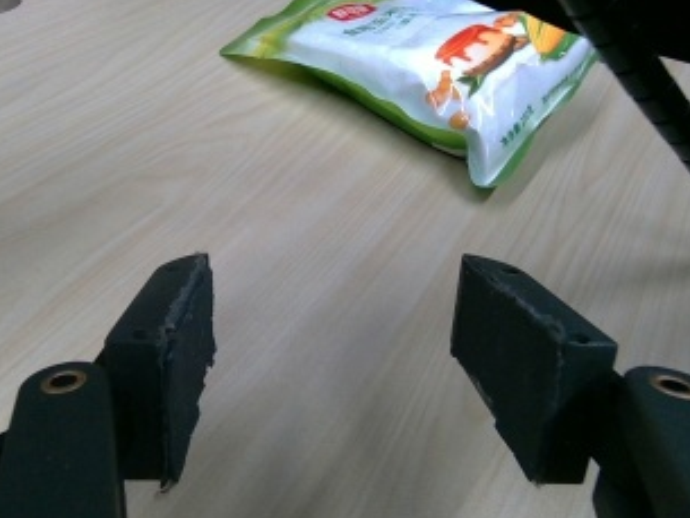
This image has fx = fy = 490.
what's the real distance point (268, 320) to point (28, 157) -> 164 millimetres.
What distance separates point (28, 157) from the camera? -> 239 millimetres.
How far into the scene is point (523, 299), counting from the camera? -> 86 millimetres.
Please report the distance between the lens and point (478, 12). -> 305 millimetres.
